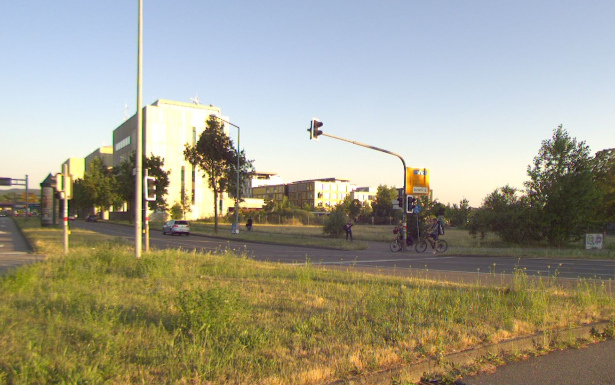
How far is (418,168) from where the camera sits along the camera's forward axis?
26188 millimetres

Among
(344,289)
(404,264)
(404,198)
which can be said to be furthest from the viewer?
(404,198)

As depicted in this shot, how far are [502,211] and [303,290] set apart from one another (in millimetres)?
24898

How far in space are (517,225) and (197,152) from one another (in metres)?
28.4

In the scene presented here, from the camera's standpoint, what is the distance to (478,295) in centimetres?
791

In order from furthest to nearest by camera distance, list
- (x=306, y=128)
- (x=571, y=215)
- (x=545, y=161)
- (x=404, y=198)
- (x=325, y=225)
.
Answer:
(x=325, y=225), (x=545, y=161), (x=571, y=215), (x=404, y=198), (x=306, y=128)

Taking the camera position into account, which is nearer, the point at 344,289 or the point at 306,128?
the point at 344,289

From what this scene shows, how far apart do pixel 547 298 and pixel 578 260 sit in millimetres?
14253

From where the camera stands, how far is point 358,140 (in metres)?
24.0

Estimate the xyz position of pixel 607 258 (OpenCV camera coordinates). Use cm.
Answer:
(1359, 282, 1993)

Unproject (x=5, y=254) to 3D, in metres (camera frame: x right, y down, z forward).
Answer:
(-12.43, 2.49, 20.37)

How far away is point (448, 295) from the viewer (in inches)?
307

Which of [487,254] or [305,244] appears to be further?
[305,244]

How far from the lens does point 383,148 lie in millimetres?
24975

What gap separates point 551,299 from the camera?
7.40 meters

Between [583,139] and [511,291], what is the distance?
25704 mm

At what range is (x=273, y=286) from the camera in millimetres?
8727

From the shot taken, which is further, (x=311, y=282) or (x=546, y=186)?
(x=546, y=186)

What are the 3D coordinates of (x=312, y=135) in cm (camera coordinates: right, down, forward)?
(27, -249, 2173)

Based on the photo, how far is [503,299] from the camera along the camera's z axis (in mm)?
7465

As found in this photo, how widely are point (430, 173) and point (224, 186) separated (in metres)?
27.0

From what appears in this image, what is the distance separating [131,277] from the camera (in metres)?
9.98

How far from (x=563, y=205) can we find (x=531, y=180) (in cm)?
254
